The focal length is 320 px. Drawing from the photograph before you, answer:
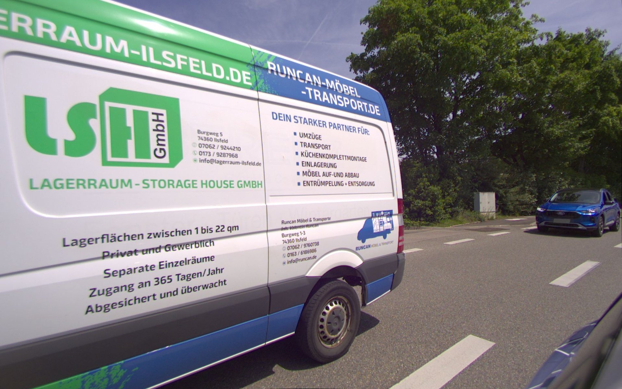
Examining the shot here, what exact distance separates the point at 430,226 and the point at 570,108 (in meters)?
15.6

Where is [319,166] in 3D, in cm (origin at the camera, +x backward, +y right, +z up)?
(-280, 11, 20)

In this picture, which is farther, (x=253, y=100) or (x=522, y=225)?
(x=522, y=225)

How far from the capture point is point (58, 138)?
1.62 metres

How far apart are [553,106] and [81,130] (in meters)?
26.0

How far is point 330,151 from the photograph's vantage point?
9.56 feet

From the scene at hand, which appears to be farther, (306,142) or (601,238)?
(601,238)

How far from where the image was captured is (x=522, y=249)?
8372 mm

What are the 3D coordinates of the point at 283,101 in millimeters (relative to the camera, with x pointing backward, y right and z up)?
(-2611, -189, 695)

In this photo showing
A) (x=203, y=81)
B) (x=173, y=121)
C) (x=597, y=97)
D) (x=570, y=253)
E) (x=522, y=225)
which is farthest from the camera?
(x=597, y=97)

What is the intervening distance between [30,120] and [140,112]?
51 cm

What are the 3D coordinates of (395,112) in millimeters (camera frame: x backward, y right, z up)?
(-3715, 1021, 866)

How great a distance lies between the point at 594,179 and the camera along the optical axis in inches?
966

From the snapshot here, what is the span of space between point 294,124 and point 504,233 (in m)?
11.4

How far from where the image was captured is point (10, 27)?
1.56m

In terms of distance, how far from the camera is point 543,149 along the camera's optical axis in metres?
19.6

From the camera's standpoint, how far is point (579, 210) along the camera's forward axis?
10970 mm

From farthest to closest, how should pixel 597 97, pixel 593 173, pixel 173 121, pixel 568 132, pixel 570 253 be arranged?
pixel 593 173 > pixel 597 97 > pixel 568 132 > pixel 570 253 > pixel 173 121

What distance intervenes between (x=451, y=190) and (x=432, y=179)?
1389mm

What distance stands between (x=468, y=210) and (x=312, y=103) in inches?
619

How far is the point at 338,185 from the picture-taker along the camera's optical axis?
293cm

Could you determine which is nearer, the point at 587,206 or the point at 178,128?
the point at 178,128

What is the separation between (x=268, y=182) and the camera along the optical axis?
2461 mm
